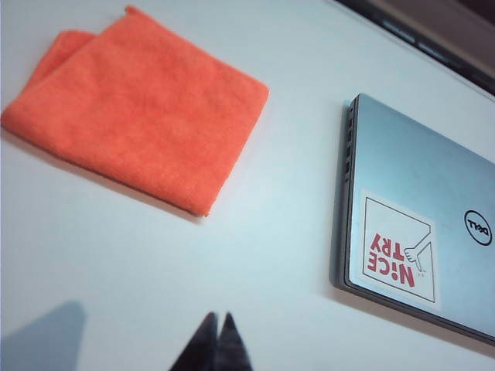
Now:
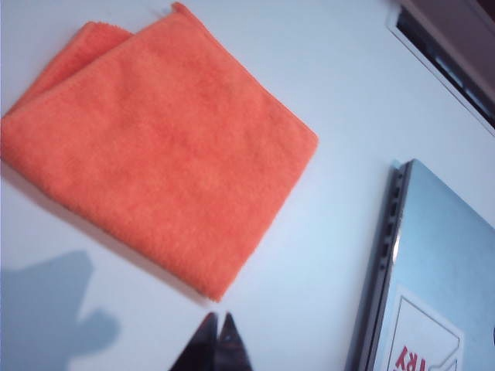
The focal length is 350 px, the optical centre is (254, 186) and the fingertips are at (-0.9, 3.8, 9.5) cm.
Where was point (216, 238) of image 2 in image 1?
[194, 168]
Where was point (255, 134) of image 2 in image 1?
[212, 92]
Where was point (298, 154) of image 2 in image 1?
[253, 101]
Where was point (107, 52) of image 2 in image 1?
[79, 49]
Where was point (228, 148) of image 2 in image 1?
[191, 104]
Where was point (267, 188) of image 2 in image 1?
[230, 129]
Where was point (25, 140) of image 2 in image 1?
[30, 116]
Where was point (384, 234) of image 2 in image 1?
[345, 156]
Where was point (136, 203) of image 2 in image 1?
[124, 151]
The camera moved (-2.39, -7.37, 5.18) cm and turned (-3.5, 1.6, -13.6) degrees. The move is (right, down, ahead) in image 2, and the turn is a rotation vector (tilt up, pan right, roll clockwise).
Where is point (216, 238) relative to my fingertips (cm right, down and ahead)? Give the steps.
In image 1: (194, 168)
Lens distortion: small
Without the rotation = (194, 168) rotated by (3.5, -1.6, 13.6) degrees = (192, 132)
Parallax in y = 132 - 238 = -106 px
Pixels from centre = 132 - 186 = -54 px
Depth = (focal length · move down - pixels from centre · move ahead) / parallax = (350 · (-7.37) - (-54) · 5.18) / (-106) = (-2579.5 - (-279.72)) / (-106) = -2299.78 / (-106) = 21.7 cm
Right of the camera = (x - centre x) · depth / focal length = (216 - 254) · 21.7 / 350 = -2.4 cm
Down from the camera = (y - centre y) · depth / focal length = (238 - 186) · 21.7 / 350 = 3.2 cm
Offset = (right, down, depth) - fingertips = (-2.4, 3.2, 21.7) - (-0.9, 3.8, 9.5) = (-1.5, -0.6, 12.2) cm
Would closing now pinch that exact spot? no
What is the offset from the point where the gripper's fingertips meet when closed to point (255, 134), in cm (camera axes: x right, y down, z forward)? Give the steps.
In image 1: (212, 92)
Lens distortion: small
Without the rotation = (212, 92) rotated by (3.5, -1.6, 13.6) degrees = (228, 60)
Parallax in y = 60 - 134 = -74 px
Pixels from centre = 60 - 186 = -126 px
Depth = (focal length · move down - pixels from centre · move ahead) / parallax = (350 · (-7.37) - (-126) · 5.18) / (-74) = (-2579.5 - (-652.68)) / (-74) = -1926.82 / (-74) = 26.0 cm
Right of the camera = (x - centre x) · depth / focal length = (255 - 254) · 26.0 / 350 = 0.1 cm
Down from the camera = (y - centre y) · depth / focal length = (134 - 186) · 26.0 / 350 = -3.9 cm
Offset = (right, down, depth) - fingertips = (0.1, -3.9, 26.0) - (-0.9, 3.8, 9.5) = (1.0, -7.7, 16.5) cm
Would closing now pinch that exact spot? no
